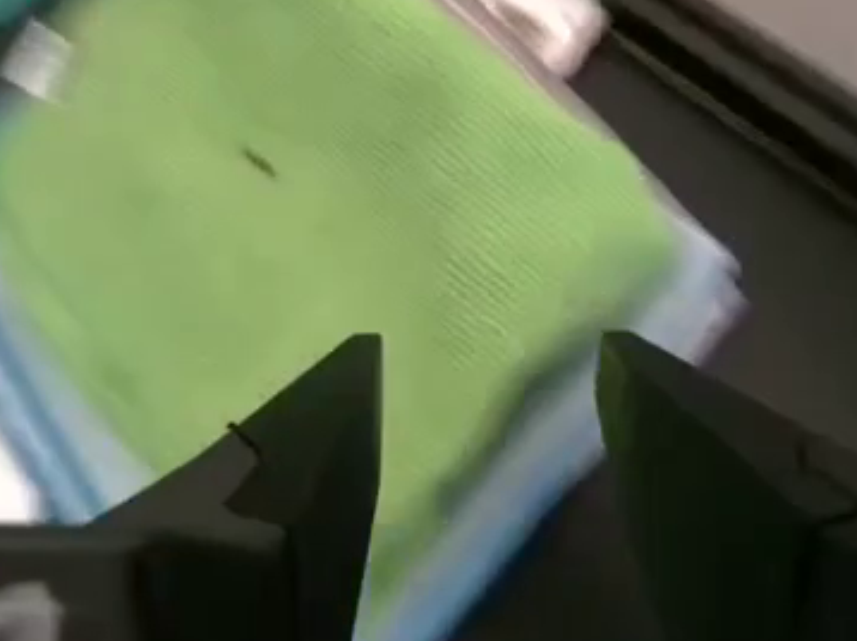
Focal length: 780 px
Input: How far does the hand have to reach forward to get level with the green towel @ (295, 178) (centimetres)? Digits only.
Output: 9.5
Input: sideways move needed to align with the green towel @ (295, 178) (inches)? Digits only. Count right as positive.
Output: -1.6
